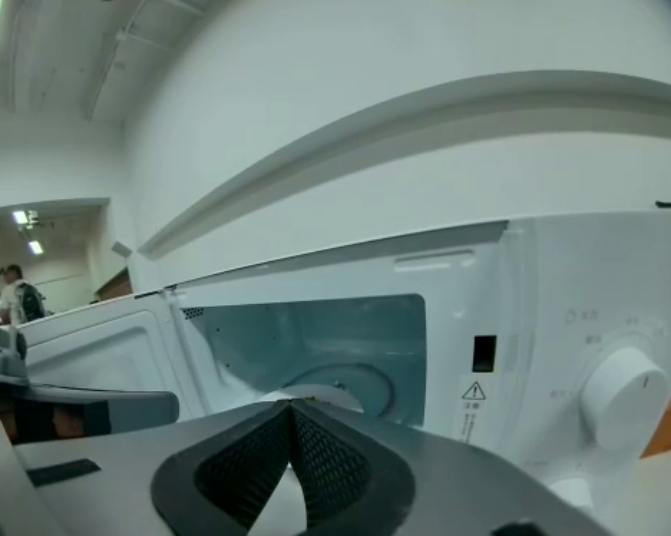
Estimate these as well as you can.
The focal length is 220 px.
closest to lens, the spot at (x=96, y=258) or the spot at (x=129, y=113): spot at (x=129, y=113)
3D distance between the spot at (x=432, y=417) and the spot at (x=334, y=103) (millimeters): 970
depth gap the spot at (x=423, y=158) vs the spot at (x=432, y=417) (millimeters): 678
nearer item, the spot at (x=205, y=115) vs the spot at (x=334, y=103): spot at (x=334, y=103)
the spot at (x=376, y=230) z distance from camera (millimeters): 910
